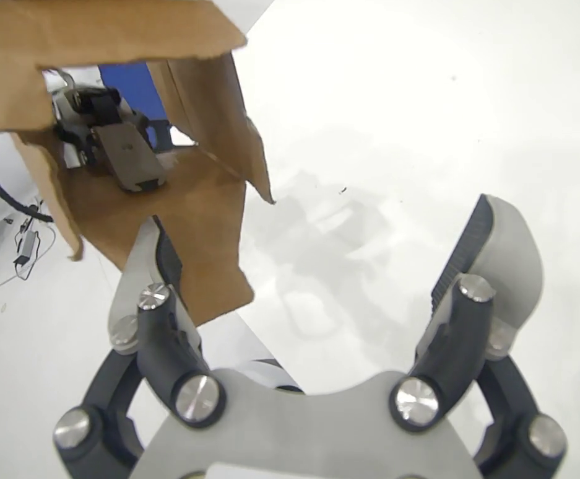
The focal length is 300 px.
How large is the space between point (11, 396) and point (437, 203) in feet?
8.064

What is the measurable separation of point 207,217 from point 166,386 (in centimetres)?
9.1

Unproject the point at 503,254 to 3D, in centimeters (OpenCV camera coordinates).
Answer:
(5.8, 0.4, 7.7)

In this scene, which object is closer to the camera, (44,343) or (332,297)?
(332,297)

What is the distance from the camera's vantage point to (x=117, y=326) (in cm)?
8.9

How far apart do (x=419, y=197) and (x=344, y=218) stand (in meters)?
0.090

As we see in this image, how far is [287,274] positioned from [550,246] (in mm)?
270

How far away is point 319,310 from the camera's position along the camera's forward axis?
13.65 inches

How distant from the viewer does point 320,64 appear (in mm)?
486

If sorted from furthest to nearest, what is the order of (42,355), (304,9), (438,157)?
(42,355), (304,9), (438,157)

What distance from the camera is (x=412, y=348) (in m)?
0.289

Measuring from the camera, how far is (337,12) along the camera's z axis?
515 mm

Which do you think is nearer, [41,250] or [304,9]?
[304,9]

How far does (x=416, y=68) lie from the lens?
38.7 cm

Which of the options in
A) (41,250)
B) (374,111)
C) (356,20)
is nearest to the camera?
(374,111)

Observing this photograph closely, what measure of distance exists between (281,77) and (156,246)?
52.0cm

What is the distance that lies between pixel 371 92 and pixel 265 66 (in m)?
0.266

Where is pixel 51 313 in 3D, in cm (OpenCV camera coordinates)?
(-141.0, 44.8, 182.0)

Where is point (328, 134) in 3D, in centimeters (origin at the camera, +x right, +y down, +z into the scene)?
(6.3, -15.7, 42.5)

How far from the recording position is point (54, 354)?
1663 millimetres

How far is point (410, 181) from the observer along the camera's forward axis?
0.340 m

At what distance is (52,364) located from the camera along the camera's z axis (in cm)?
164.2

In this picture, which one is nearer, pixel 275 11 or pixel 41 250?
pixel 275 11
